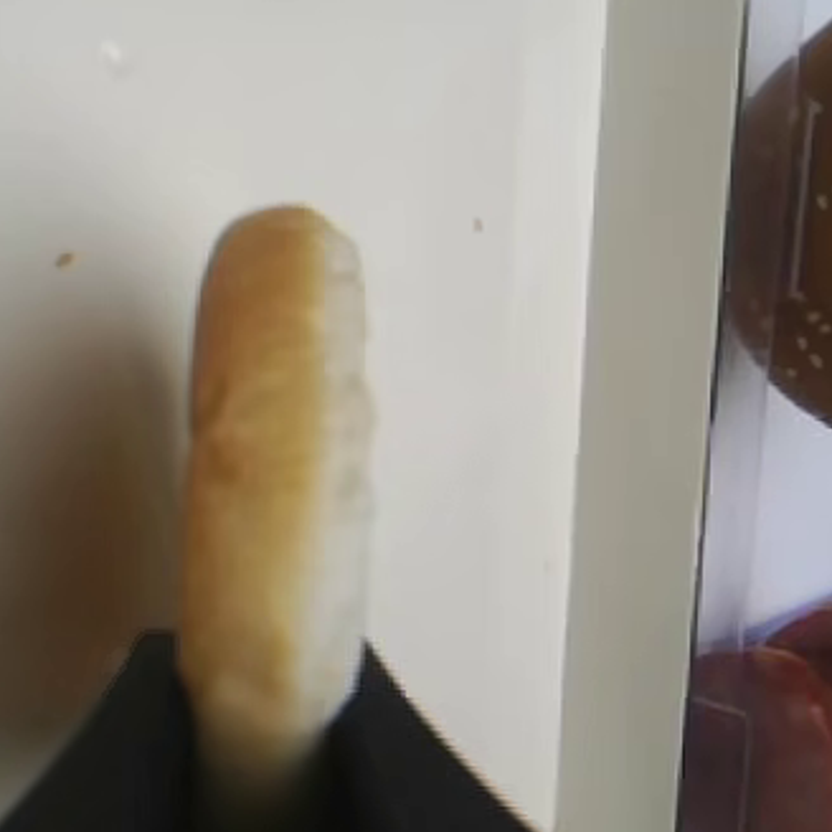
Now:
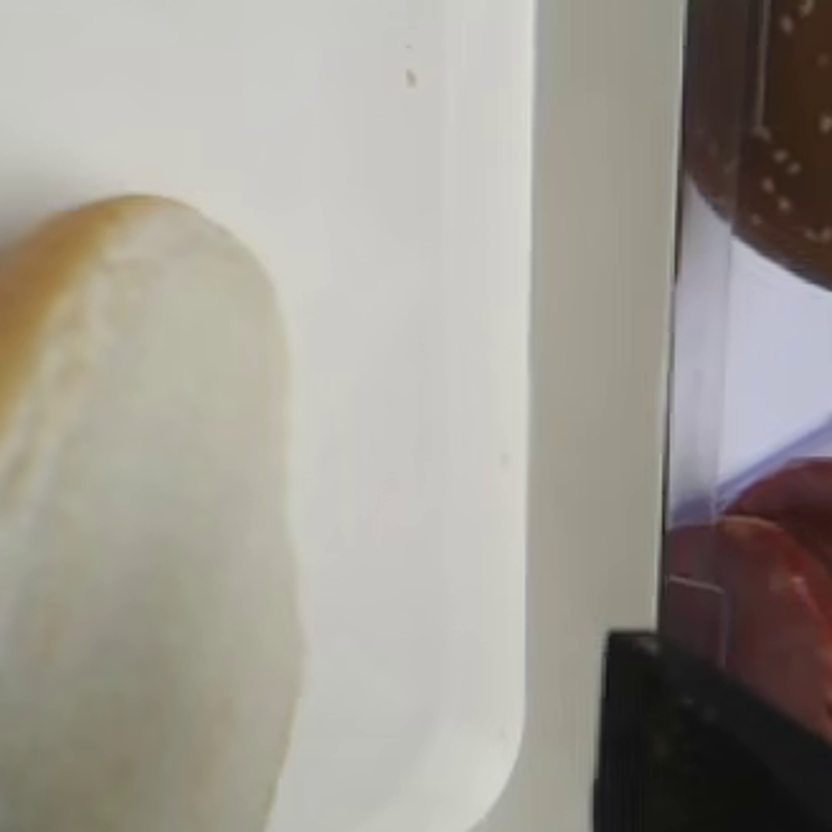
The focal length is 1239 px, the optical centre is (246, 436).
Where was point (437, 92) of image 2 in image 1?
[501, 239]
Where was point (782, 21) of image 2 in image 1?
[817, 198]
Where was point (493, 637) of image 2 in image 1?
[526, 739]
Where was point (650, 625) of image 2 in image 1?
[675, 740]
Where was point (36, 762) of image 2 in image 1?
hidden
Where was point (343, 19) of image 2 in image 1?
[421, 172]
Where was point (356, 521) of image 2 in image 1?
[402, 612]
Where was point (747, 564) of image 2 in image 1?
[770, 691]
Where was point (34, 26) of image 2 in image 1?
[160, 165]
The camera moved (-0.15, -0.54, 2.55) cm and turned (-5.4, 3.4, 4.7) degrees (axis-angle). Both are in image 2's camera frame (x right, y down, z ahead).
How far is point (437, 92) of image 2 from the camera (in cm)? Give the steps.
Match in image 1: (501, 239)
Lens distortion: small
Without the rotation = (501, 239) rotated by (5.4, -3.4, -4.7) degrees = (408, 102)
Disparity in x = 408 − 437 = -29 px
Pixels from centre = 408 − 246 = 162 px
Depth = (focal length × move right − pixels from centre × move ahead) / disparity = (1239 × (-0.15) − 162 × 2.55) / (-29) = (-185.85 − 413.1) / (-29) = -598.95 / (-29) = 20.7 cm
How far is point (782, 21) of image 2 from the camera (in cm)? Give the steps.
Match in image 1: (817, 198)
Lens distortion: small
Without the rotation = (817, 198) rotated by (5.4, -3.4, -4.7) degrees = (717, 38)
Disparity in x = 717 − 782 = -65 px
Pixels from centre = 717 − 246 = 471 px
Depth = (focal length × move right − pixels from centre × move ahead) / disparity = (1239 × (-0.15) − 471 × 2.55) / (-65) = (-185.85 − 1201.05) / (-65) = -1386.9 / (-65) = 21.3 cm
